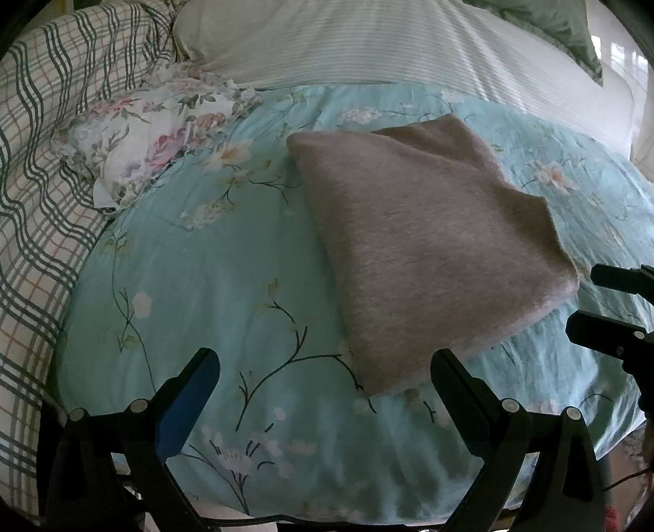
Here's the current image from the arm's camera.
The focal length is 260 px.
Work out how far the spot at pixel (176, 367) is from the camera's viewpoint. Use millimeters. Use a full sentence. -> In camera coordinates, the spot at pixel (176, 367) has a depth of 174 mm.
How far away does the spot at pixel (121, 385) sit from the point where this was shot? Use millimeters. Use a full sentence. -> The scene depth at the spot at pixel (121, 385) is 160 mm.
Using depth, how far is the spot at pixel (121, 385) from the spot at pixel (243, 93)? Use millimeters. Use a full sentence. -> The 3D distance between the spot at pixel (121, 385) and the spot at pixel (243, 93) comes to 627 mm.
Say which is more distant from the camera: the spot at pixel (362, 418) or the spot at pixel (243, 93). Use a full sentence. -> Out of the spot at pixel (362, 418) and the spot at pixel (243, 93), the one further from the camera is the spot at pixel (243, 93).
